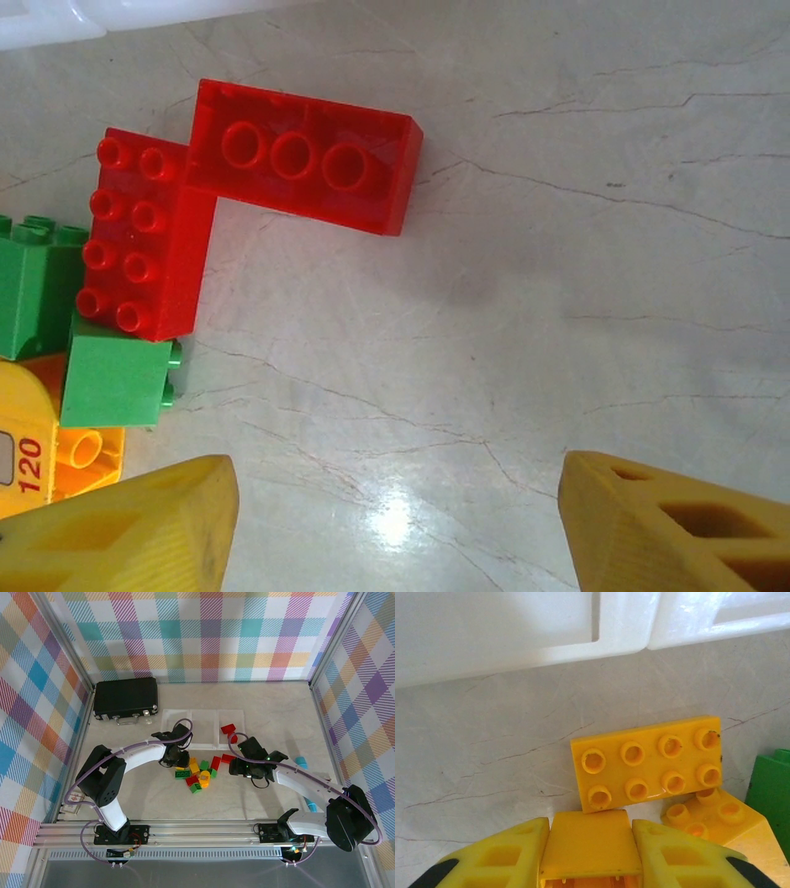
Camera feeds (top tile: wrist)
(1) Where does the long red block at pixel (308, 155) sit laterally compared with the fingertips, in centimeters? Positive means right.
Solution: -2.4
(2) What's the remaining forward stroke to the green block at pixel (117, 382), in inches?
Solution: 2.4
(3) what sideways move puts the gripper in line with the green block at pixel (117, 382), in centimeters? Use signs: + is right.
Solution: -9.0
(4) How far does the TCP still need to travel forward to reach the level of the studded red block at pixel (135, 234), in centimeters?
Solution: 7.7
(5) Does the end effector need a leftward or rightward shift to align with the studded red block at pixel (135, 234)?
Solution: left
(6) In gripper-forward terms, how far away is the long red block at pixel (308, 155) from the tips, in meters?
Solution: 0.071
